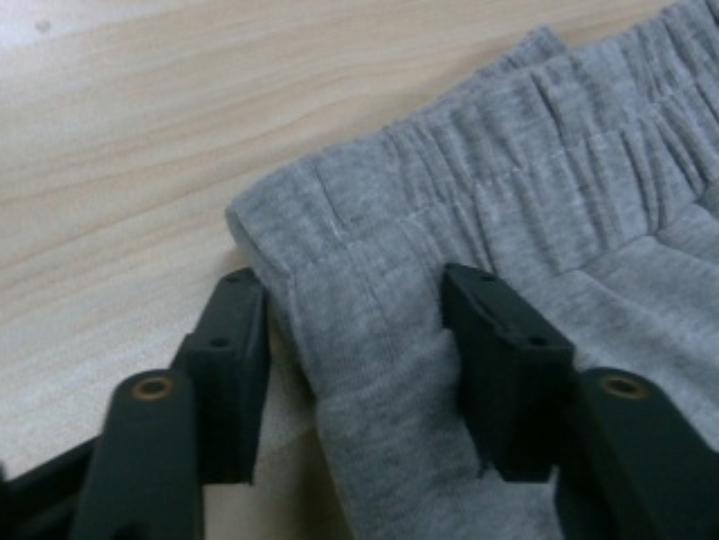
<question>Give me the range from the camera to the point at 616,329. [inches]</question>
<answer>Roughly 4.7 in.</answer>
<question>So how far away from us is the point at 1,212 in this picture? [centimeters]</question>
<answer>Roughly 10.9 cm.</answer>
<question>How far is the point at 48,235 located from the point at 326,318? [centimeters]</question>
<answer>Roughly 7.2 cm.</answer>
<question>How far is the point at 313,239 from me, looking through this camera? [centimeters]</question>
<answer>Roughly 9.9 cm.</answer>
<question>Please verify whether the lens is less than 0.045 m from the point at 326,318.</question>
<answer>No.</answer>
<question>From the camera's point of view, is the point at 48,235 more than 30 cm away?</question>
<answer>No.</answer>
